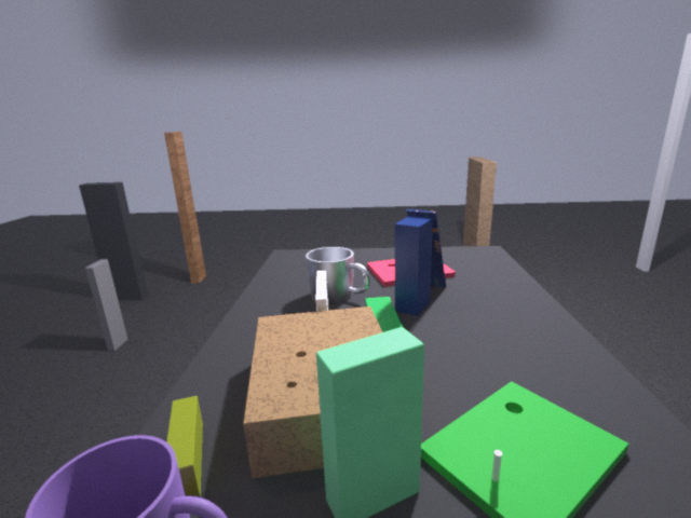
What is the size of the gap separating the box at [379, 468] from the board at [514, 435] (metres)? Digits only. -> 0.024
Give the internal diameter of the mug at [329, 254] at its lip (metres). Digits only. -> 0.081
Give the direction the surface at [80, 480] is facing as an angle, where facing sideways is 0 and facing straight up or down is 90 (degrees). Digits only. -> 0
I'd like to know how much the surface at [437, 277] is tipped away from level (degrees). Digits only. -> 65
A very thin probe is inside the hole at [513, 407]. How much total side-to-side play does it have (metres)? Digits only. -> 0.019
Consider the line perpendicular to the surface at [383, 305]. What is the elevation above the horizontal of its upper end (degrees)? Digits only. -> 90
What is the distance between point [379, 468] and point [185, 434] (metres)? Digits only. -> 0.189
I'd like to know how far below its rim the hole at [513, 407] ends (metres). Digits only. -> 0.008
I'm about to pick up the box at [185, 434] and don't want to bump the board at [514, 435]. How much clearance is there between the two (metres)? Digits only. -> 0.208
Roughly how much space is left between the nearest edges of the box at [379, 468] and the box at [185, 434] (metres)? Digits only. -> 0.114
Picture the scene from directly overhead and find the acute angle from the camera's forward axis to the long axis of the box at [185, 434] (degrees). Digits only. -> 17
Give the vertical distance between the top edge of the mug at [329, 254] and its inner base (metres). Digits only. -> 0.076
